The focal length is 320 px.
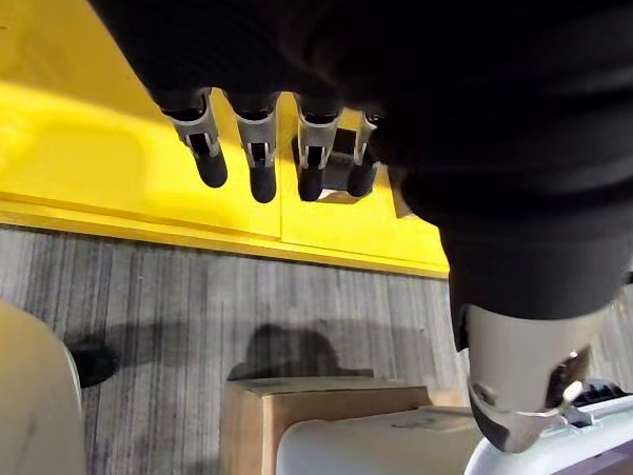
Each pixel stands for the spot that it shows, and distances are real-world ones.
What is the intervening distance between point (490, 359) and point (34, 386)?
0.147 metres

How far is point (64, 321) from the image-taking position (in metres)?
0.468

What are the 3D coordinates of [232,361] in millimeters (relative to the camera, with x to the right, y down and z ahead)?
(-146, 215, 554)

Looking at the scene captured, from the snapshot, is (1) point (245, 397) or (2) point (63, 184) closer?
(2) point (63, 184)

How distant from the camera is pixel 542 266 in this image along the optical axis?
0.060 meters

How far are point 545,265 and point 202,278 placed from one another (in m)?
0.567

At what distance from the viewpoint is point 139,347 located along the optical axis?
500 mm

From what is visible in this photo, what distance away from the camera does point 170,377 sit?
508mm

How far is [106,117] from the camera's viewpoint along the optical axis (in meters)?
0.360

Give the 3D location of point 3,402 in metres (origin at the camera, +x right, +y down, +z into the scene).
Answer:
(-0.089, 0.047, 0.092)

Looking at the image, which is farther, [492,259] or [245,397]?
[245,397]

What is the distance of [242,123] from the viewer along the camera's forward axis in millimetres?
139

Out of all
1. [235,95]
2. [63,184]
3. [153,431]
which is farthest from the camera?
[153,431]

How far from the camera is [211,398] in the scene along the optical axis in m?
0.526

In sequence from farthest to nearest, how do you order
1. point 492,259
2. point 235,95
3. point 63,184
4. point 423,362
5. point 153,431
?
point 423,362, point 153,431, point 63,184, point 235,95, point 492,259

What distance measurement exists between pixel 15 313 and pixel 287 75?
0.615 ft

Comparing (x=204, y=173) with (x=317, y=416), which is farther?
(x=317, y=416)

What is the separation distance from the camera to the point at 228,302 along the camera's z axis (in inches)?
22.67

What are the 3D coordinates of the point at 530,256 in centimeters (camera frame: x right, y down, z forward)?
(4.0, 0.4, 5.9)

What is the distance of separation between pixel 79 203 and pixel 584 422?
45.9 centimetres

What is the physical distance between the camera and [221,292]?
1.887ft

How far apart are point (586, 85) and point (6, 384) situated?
158mm

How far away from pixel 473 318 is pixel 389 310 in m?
0.684
